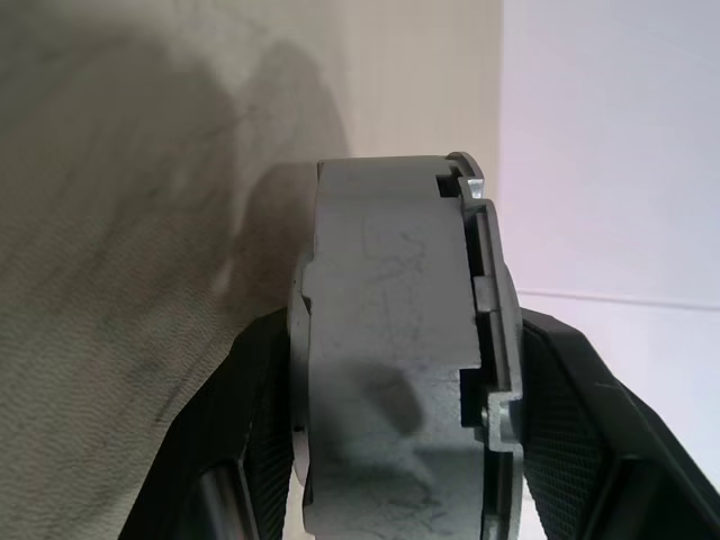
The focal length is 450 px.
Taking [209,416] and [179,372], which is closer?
[209,416]

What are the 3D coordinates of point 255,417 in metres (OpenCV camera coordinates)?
(-0.015, 0.021, 0.064)

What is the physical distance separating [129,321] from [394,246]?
51 millimetres

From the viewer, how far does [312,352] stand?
0.238 feet

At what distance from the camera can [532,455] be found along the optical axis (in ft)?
0.27

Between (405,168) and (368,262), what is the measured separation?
3.0 centimetres

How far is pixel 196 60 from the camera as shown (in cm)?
10.1

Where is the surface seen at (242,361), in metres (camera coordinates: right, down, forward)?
(-0.020, 0.015, 0.074)

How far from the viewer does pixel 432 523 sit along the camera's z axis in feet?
0.25

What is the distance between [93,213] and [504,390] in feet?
0.25

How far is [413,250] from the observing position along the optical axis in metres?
0.08

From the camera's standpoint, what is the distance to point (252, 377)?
70 millimetres

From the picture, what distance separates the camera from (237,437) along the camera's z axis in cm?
6.1

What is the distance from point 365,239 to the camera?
0.09m

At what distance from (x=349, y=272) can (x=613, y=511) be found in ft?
0.18

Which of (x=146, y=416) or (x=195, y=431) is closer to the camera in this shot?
(x=195, y=431)

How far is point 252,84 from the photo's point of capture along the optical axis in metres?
0.12

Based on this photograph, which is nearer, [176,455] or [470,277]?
[176,455]

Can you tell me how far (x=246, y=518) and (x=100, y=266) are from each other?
50mm

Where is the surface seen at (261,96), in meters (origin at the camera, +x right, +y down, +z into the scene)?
(-0.027, -0.047, 0.120)

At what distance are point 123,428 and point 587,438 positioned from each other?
77 millimetres
